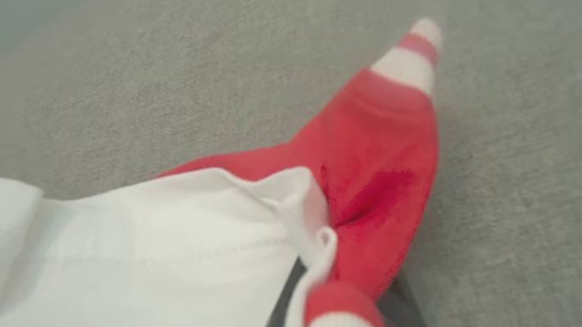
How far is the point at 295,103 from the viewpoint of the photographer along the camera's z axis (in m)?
0.130

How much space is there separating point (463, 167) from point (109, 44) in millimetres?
214

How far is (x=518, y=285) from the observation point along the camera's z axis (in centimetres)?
7.3

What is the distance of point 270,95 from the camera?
139mm

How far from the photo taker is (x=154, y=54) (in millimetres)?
202

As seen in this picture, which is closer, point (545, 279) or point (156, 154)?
point (545, 279)

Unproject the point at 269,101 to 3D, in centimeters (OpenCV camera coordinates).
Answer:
(-0.7, -2.0, 13.7)

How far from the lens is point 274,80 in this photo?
0.469ft

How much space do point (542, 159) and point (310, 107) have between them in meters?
0.067

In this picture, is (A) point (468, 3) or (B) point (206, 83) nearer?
(A) point (468, 3)

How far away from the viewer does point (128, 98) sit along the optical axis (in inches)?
7.29

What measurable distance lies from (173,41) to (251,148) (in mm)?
96

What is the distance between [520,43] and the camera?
105mm

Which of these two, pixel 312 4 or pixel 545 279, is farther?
pixel 312 4

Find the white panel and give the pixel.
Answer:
[85,321]

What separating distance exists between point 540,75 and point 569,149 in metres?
0.023

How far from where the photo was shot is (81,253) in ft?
0.430

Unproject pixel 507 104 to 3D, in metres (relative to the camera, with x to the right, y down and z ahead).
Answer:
(0.052, -0.014, 0.096)
